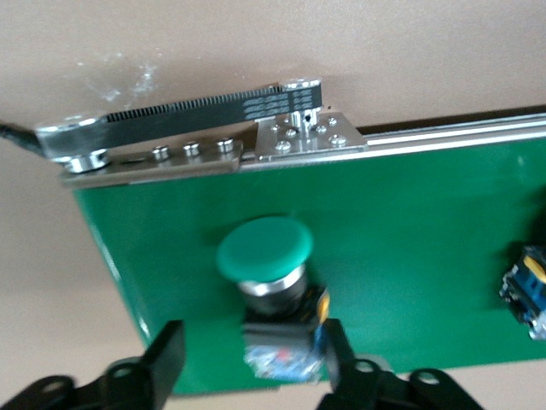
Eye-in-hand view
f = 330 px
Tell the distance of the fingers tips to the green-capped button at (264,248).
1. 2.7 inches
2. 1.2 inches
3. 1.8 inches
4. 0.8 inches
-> 3.
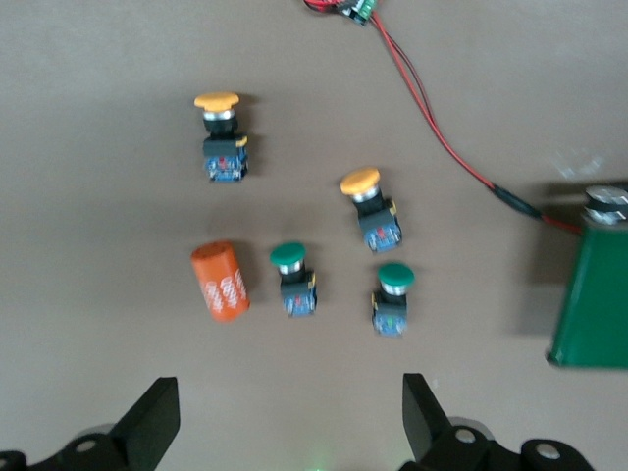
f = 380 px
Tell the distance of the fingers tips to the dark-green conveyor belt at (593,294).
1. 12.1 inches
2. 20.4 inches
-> 1.
